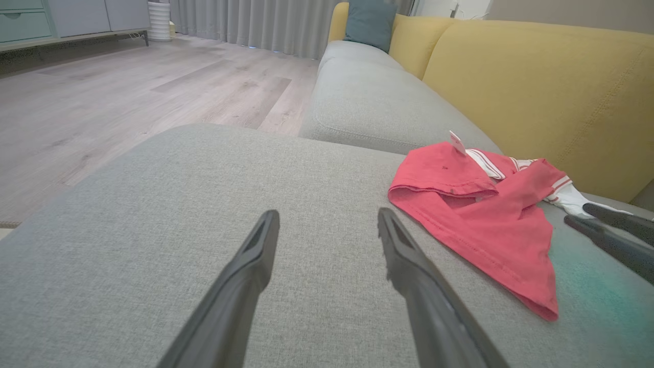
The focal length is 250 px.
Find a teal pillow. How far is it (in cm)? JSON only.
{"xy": [371, 13], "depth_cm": 232.7}
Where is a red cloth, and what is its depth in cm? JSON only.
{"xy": [493, 229], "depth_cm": 26.8}
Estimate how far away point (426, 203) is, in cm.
28.6
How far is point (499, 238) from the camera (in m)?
0.261
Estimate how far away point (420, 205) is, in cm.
28.8
